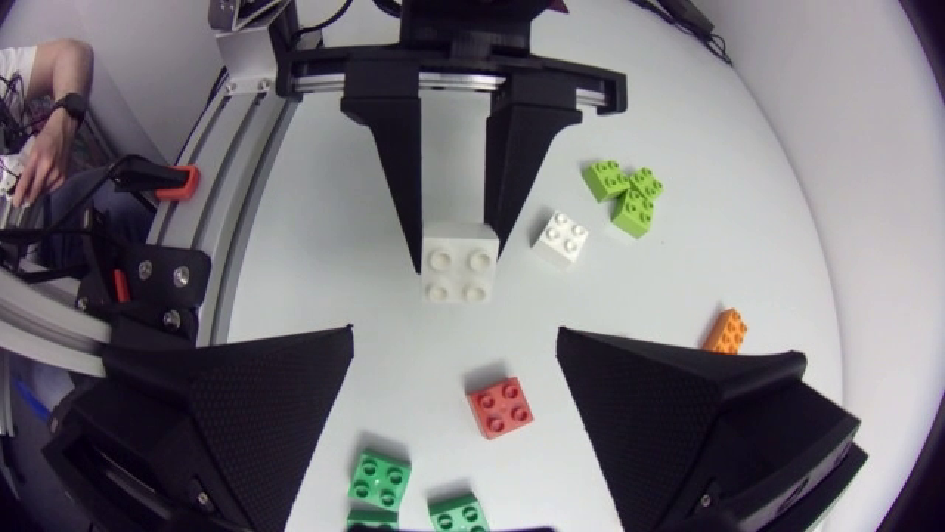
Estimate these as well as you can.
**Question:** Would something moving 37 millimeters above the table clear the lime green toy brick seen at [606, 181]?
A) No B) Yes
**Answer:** B

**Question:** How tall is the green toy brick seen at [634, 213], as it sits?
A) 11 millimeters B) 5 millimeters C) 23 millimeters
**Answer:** C

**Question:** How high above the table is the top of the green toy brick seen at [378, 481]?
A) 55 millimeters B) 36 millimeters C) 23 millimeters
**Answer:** C

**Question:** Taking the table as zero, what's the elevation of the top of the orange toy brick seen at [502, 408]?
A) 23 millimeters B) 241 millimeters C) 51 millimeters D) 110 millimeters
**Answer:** A

